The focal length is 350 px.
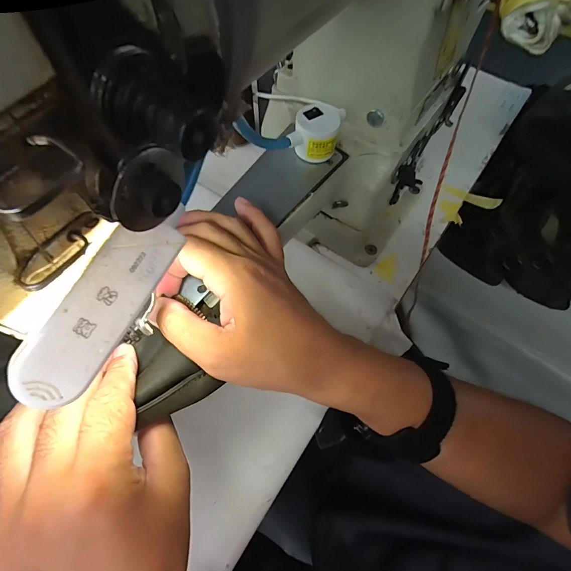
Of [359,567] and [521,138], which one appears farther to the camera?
[521,138]

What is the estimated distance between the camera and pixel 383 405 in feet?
0.706

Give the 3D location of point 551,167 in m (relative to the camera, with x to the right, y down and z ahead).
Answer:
(0.372, -0.164, 0.484)

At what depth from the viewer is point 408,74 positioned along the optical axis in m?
0.260

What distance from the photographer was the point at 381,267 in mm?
438

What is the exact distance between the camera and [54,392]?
0.115 m

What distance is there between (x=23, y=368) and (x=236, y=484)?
261 mm

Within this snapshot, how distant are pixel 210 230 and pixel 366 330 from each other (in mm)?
220

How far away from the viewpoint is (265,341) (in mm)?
193

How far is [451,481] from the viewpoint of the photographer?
26.5cm

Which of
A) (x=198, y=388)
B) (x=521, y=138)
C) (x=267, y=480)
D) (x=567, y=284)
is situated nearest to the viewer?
(x=198, y=388)

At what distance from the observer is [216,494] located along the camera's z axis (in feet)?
1.018

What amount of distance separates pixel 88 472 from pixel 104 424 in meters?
0.022

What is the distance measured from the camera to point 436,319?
70.3 cm

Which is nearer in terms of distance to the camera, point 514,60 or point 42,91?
point 42,91

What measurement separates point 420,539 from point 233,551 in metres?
0.234

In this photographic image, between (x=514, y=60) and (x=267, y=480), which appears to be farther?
(x=514, y=60)

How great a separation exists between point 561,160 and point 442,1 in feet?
1.198

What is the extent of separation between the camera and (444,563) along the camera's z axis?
1.195ft

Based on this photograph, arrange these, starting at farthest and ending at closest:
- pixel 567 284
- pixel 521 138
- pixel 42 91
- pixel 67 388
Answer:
pixel 567 284 → pixel 521 138 → pixel 67 388 → pixel 42 91

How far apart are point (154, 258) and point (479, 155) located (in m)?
0.548

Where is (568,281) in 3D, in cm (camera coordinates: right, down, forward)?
(49.1, -0.6, 59.8)

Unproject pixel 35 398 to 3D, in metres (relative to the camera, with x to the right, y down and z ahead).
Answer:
(-0.080, 0.036, 0.112)
